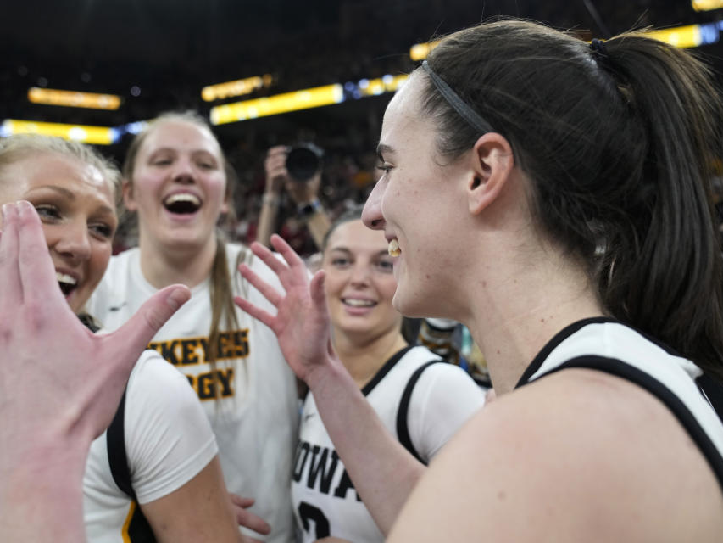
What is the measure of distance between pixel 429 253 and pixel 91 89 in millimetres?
16856

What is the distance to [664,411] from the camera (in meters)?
0.65

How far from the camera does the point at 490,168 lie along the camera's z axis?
3.06 feet

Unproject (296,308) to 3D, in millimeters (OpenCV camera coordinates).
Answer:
(-159, 90, 1473)

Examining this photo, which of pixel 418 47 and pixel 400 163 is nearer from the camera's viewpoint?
pixel 400 163

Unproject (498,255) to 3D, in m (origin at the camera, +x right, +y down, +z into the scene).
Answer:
(0.21, -0.02, 0.94)

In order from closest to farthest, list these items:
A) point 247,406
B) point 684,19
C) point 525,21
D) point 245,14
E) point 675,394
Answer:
point 675,394
point 525,21
point 247,406
point 684,19
point 245,14

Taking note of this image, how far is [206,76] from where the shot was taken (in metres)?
15.0

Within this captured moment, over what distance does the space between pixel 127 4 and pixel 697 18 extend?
460 inches

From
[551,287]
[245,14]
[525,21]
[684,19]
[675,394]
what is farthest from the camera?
[245,14]

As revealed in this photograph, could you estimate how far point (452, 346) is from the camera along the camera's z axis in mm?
2424

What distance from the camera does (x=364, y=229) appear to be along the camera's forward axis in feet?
6.64

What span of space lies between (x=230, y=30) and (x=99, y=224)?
49.9 feet

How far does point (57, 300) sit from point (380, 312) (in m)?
1.23

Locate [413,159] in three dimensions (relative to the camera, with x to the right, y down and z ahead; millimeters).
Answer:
(86, -186, 1005)

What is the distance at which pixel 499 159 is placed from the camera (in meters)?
0.92

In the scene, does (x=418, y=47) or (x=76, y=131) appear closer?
(x=418, y=47)

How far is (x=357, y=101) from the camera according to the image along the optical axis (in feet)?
42.0

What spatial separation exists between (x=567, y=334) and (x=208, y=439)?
78cm

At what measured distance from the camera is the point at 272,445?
1.76 m

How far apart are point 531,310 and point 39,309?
675 mm

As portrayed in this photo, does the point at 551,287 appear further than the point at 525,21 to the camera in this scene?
No

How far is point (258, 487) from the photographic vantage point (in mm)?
1725
